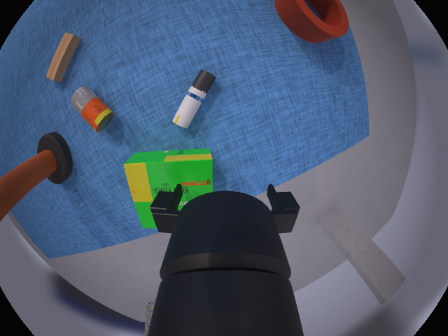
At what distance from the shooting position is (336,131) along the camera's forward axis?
0.761 ft

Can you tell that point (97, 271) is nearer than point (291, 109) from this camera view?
No

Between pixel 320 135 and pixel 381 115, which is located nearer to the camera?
pixel 320 135

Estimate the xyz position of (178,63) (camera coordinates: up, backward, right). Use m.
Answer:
(0.127, -0.158, -0.056)

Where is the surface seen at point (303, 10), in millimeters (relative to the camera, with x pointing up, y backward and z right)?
(192, -105, 97)

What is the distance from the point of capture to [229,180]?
23.3cm

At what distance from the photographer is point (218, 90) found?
180 mm

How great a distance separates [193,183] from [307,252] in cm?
259.9

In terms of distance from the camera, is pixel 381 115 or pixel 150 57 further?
pixel 381 115

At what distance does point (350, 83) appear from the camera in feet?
0.65

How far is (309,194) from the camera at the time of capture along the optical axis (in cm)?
143.7

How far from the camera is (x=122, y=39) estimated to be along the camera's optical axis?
0.13 meters

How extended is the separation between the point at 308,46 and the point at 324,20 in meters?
0.07

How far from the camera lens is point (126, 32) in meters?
0.12

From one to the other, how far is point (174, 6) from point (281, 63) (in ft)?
0.55

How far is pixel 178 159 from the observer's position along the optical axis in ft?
0.55

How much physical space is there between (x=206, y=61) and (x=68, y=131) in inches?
9.11
